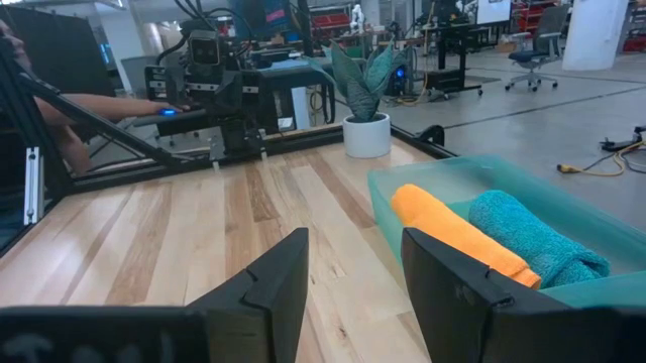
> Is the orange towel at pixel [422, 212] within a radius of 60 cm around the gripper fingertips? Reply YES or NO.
YES.
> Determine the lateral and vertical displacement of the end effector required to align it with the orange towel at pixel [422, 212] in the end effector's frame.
10.6 cm right and 11.4 cm down.
